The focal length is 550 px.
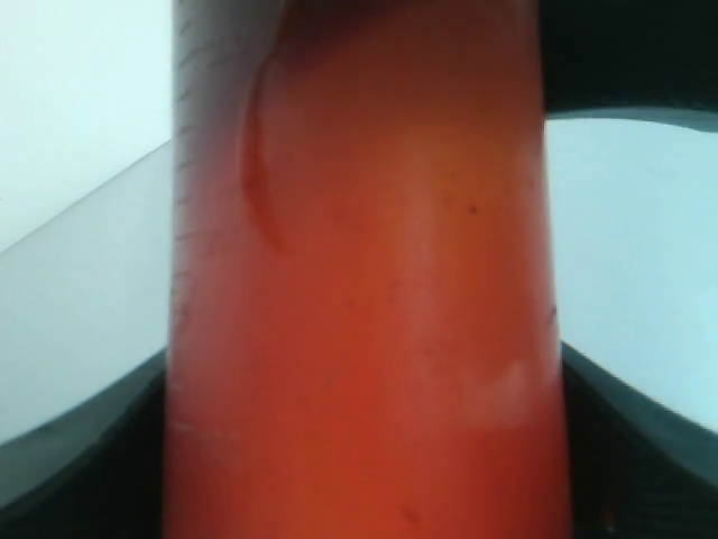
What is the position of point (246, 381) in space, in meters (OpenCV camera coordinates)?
(-0.016, 0.019, 0.080)

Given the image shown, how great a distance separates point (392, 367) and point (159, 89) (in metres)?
0.436

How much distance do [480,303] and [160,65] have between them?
1.338ft

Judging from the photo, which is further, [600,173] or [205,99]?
[600,173]

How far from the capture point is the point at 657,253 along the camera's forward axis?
449mm

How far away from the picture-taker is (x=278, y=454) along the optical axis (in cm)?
7.7

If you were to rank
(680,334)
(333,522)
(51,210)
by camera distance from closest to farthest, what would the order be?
(333,522)
(680,334)
(51,210)

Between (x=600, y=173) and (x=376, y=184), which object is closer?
(x=376, y=184)

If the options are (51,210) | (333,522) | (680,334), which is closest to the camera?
(333,522)

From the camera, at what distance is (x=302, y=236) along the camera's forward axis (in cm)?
7.7

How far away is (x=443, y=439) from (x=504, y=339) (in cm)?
1.7

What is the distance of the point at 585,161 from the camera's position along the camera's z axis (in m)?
0.450

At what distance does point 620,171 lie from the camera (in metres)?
0.450

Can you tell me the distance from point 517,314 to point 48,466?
6.8 centimetres

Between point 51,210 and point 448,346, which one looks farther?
point 51,210

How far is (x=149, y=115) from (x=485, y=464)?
471mm

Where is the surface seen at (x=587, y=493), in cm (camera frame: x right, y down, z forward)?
(3.8, 4.1, 9.3)

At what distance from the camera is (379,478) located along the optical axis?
7.6cm

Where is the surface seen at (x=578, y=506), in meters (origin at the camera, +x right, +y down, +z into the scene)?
(0.038, 0.045, 0.096)

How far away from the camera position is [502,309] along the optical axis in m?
0.083

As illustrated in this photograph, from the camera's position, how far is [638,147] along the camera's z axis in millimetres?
449

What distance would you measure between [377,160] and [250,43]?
25 millimetres

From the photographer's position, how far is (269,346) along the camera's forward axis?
0.256ft
